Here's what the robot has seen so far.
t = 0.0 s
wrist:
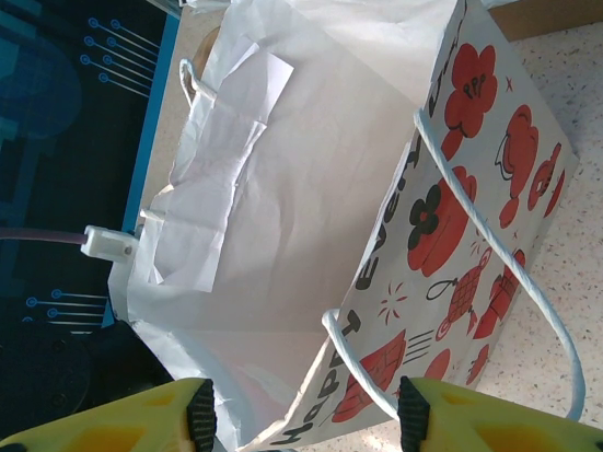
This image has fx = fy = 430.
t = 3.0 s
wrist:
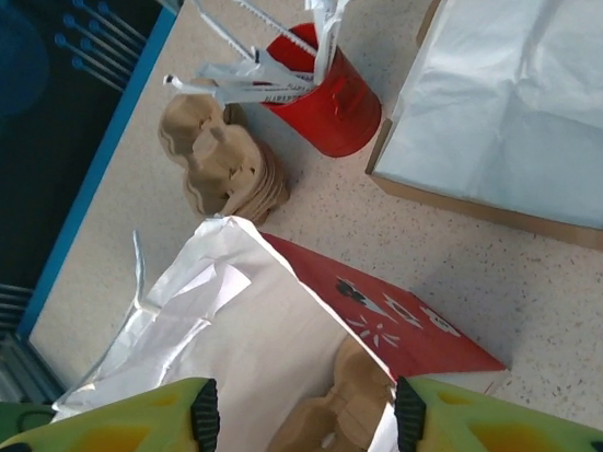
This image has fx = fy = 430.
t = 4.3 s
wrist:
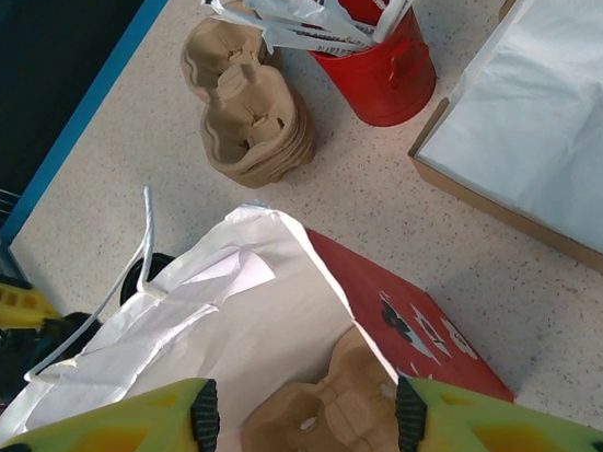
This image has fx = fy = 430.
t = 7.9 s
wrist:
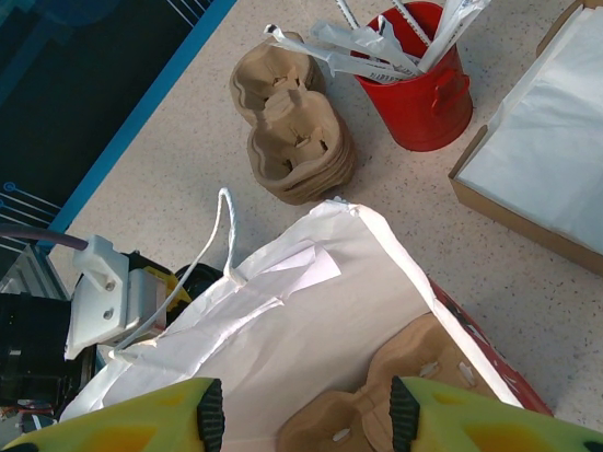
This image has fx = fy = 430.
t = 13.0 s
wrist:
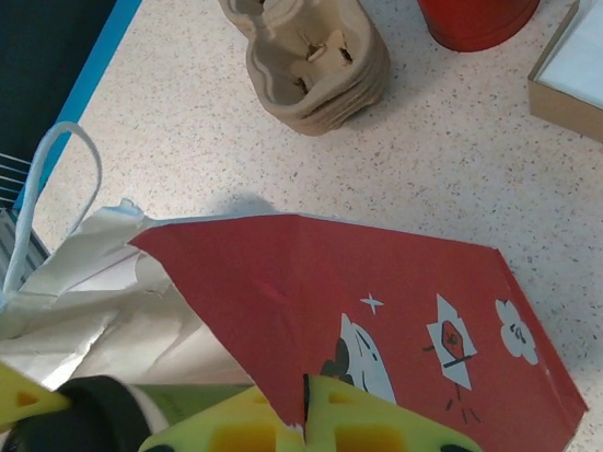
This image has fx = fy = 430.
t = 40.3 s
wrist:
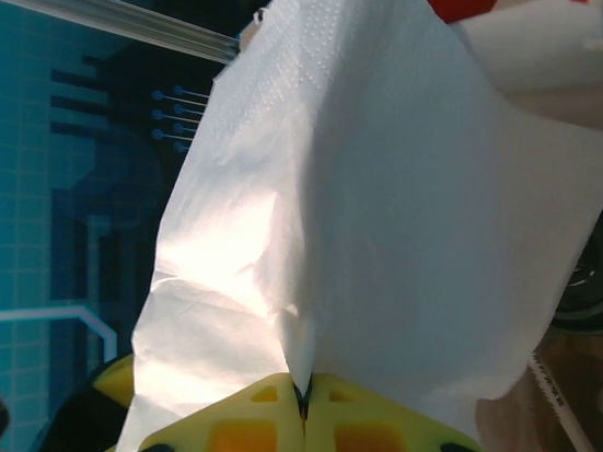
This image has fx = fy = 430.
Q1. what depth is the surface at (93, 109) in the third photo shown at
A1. 0.735 m.

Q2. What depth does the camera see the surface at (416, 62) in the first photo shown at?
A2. 0.262 m.

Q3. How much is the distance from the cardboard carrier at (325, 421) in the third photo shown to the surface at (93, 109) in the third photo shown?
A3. 0.643 m.

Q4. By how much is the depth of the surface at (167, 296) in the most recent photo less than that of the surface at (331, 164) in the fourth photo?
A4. 0.296 m.

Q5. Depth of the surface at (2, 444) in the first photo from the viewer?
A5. 0.062 m.

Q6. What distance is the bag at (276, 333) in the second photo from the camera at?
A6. 0.317 m.

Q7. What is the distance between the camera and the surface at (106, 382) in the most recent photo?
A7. 0.224 m.

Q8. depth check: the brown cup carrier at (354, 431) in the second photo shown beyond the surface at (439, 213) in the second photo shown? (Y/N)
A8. N.

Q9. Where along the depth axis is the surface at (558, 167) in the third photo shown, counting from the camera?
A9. 0.316 m.

